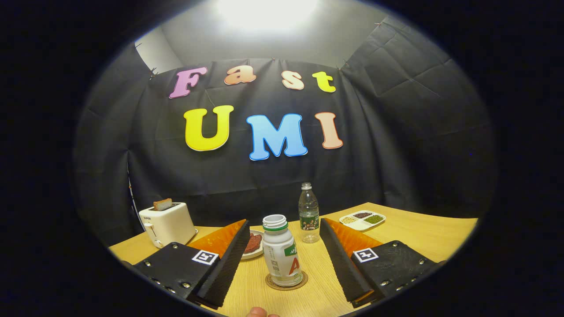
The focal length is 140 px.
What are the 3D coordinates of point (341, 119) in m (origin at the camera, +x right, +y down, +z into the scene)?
(0.433, -0.404, 1.036)

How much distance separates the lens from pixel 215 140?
0.761 m

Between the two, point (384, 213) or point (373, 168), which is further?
point (373, 168)

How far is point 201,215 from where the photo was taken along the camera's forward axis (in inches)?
26.52

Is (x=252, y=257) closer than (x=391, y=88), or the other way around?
(x=252, y=257)

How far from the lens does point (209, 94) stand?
30.42 inches

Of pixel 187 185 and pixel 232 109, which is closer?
pixel 187 185

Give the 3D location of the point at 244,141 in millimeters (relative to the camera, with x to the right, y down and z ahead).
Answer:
(-244, -154, 810)

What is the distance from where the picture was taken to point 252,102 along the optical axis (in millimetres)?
852

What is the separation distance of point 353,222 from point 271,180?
51.8 centimetres

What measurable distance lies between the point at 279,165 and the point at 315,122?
440 millimetres

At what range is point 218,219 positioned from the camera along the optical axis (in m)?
0.698

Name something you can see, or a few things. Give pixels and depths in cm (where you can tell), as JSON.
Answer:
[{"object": "toaster", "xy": [167, 224]}, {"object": "white bottle", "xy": [282, 255], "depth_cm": 18.1}, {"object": "divided dish", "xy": [362, 219], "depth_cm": 47.2}, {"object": "round coaster", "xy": [287, 288]}, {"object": "clear water bottle", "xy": [309, 213]}, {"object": "wooden table", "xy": [418, 233]}]

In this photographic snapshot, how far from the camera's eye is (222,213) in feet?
2.336

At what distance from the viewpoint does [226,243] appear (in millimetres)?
87

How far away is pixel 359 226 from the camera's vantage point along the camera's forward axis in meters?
0.422

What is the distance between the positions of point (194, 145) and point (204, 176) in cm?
21.9

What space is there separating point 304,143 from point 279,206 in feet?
1.571
